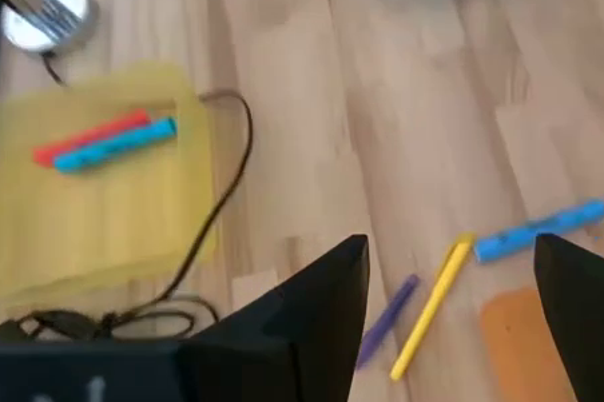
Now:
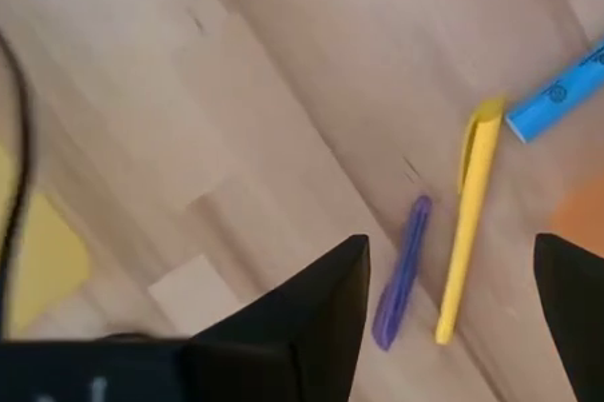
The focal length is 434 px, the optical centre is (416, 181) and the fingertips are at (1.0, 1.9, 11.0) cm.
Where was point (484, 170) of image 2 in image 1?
[454, 270]
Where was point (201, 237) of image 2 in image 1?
[279, 259]
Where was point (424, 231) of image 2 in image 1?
[407, 298]
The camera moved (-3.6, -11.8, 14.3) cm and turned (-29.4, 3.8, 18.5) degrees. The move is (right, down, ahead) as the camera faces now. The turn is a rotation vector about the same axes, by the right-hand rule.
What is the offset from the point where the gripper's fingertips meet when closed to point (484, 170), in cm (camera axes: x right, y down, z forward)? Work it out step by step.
Match in image 1: (454, 270)
Lens distortion: small
With the camera's turn undone = (454, 270) rotated by (29.4, -3.8, -18.5) degrees = (416, 33)
Parallax in y = 33 − 170 = -137 px
Pixels from centre = 33 − 181 = -148 px
Depth = (focal length × move down − pixels from centre × move ahead) ÷ parallax = (434 × (-11.8) − (-148) × 14.3) ÷ (-137) = (-5121.2 − (-2116.4)) ÷ (-137) = -3004.8 ÷ (-137) = 21.9 cm
Right of the camera = (x − centre x) × depth ÷ focal length = (484 − 416) × 21.9 ÷ 434 = 3.4 cm
Down from the camera = (y − centre y) × depth ÷ focal length = (170 − 181) × 21.9 ÷ 434 = -0.6 cm
Offset = (right, down, depth) − fingertips = (3.4, -0.6, 21.9) − (1.0, 1.9, 11.0) = (2.4, -2.5, 10.9) cm
Would closing now pinch that exact spot? no
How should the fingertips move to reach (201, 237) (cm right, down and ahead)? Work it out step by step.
Match in image 1: (279, 259)
Lens distortion: small
With the camera's turn undone = (279, 259) rotated by (29.4, -3.8, -18.5) degrees = (240, 81)
Parallax in y = 81 − 237 = -156 px
Pixels from centre = 81 − 181 = -100 px
Depth = (focal length × move down − pixels from centre × move ahead) ÷ parallax = (434 × (-11.8) − (-100) × 14.3) ÷ (-156) = (-5121.2 − (-1430)) ÷ (-156) = -3691.2 ÷ (-156) = 23.7 cm
Right of the camera ≈ -11.9 cm
Down from the camera ≈ 3.0 cm
Offset = (right, down, depth) − fingertips = (-11.9, 3.0, 23.7) − (1.0, 1.9, 11.0) = (-12.9, 1.1, 12.7) cm
Would closing now pinch that exact spot? no
